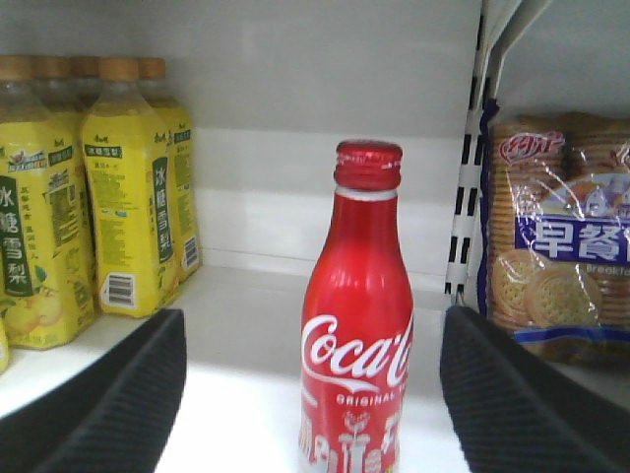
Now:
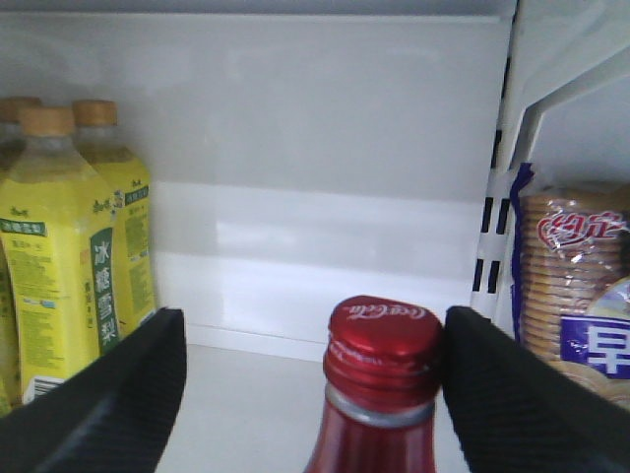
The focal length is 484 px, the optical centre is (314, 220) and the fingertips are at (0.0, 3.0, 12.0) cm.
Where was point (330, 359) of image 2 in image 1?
[337, 168]
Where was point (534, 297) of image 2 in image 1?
[497, 204]
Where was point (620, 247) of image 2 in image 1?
[561, 160]
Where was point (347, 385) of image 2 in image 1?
[347, 179]
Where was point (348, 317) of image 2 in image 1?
[348, 143]
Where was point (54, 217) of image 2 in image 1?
[128, 142]
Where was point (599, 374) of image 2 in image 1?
[543, 257]
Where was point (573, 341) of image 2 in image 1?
[524, 233]
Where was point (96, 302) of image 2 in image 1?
[157, 215]
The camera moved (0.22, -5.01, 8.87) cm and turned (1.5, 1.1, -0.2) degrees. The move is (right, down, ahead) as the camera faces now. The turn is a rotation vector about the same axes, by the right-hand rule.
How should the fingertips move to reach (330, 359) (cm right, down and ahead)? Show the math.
In image 1: (337, 168)
Lens distortion: small
Without the rotation = (337, 168) rotated by (-1.5, -1.1, 0.2) degrees = (328, 181)
Parallax in y = 181 - 359 = -178 px
Pixels from centre = 181 - 220 = -39 px
Depth = (focal length × move down - pixels from centre × move ahead) / parallax = (484 × (-5.01) - (-39) × 8.87) / (-178) = (-2424.84 - (-345.93)) / (-178) = -2078.91 / (-178) = 11.7 cm
Right of the camera = (x - centre x) × depth / focal length = (330 - 314) × 11.7 / 484 = 0.4 cm
Down from the camera = (y - centre y) × depth / focal length = (359 - 220) × 11.7 / 484 = 3.4 cm
Offset = (right, down, depth) - fingertips = (0.4, 3.4, 11.7) - (0.0, 3.0, 12.0) = (0.4, 0.4, -0.3) cm
Would the fingertips close on that exact spot? yes
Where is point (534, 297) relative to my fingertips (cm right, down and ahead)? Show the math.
In image 1: (497, 204)
Lens distortion: small
Without the rotation = (497, 204) rotated by (-1.5, -1.1, 0.2) degrees = (486, 217)
Parallax in y = 217 - 297 = -80 px
Pixels from centre = 217 - 220 = -3 px
Depth = (focal length × move down - pixels from centre × move ahead) / parallax = (484 × (-5.01) - (-3) × 8.87) / (-80) = (-2424.84 - (-26.61)) / (-80) = -2398.23 / (-80) = 30.0 cm
Right of the camera ≈ 13.4 cm
Down from the camera ≈ 4.7 cm
Offset = (right, down, depth) - fingertips = (13.4, 4.7, 30.0) - (0.0, 3.0, 12.0) = (13.4, 1.7, 18.0) cm
Would the fingertips close on that exact spot? no
